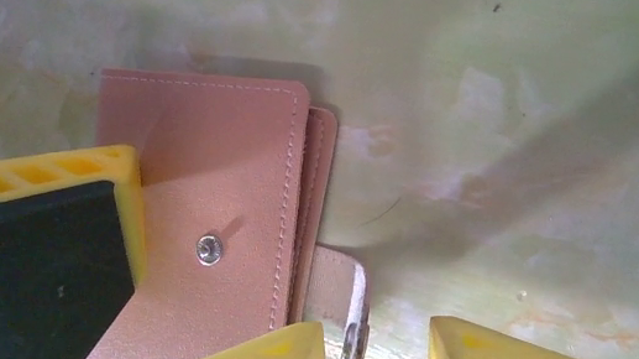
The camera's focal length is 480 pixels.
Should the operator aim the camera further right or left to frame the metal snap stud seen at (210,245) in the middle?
left
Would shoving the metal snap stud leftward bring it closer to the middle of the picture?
no
